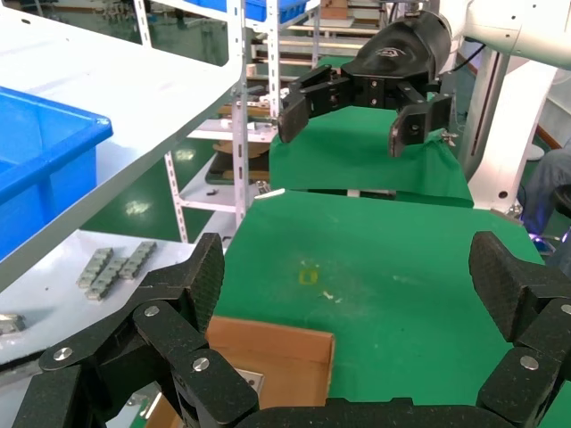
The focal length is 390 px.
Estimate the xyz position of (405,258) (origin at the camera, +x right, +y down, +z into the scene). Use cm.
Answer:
(22.7, 8.4, 71.6)

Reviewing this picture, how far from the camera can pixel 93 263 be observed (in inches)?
33.53

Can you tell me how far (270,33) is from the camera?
1.264m

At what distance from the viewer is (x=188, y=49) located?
4.043 meters

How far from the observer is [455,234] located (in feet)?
2.556

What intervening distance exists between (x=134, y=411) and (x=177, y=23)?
5.564 m

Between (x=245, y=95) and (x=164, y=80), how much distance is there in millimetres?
144

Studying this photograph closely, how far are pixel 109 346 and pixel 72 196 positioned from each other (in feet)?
0.974

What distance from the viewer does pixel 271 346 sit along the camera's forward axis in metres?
0.531

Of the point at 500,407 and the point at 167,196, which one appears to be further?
the point at 167,196

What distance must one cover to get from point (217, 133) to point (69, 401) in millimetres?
1518

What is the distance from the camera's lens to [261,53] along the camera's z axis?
8.029ft

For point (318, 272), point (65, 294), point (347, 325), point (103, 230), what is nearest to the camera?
point (347, 325)

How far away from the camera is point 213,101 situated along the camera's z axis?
596mm

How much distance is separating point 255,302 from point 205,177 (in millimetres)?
1182

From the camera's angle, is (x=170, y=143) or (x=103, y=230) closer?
(x=170, y=143)

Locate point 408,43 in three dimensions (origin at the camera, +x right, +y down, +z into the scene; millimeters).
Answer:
(110, -153, 341)

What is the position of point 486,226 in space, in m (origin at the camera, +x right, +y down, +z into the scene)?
(0.435, 0.028, 0.803)

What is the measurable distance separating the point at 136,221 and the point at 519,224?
1.817 meters

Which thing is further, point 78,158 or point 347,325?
point 347,325

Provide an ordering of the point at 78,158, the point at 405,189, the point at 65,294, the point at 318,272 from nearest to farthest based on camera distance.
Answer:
the point at 78,158 → the point at 318,272 → the point at 65,294 → the point at 405,189

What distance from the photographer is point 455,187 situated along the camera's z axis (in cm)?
125.0

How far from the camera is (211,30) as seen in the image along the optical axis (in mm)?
4865
